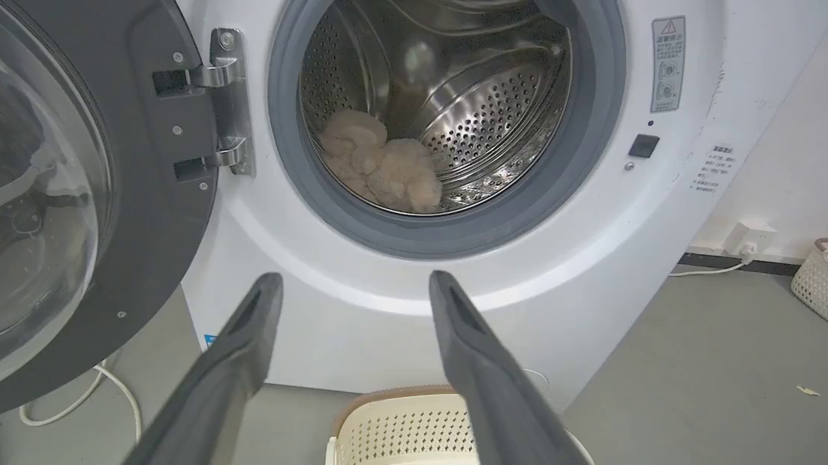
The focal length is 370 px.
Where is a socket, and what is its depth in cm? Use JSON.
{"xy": [749, 233], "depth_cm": 93.5}
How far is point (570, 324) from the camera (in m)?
0.482
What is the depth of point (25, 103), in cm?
19.8
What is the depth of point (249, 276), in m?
0.475
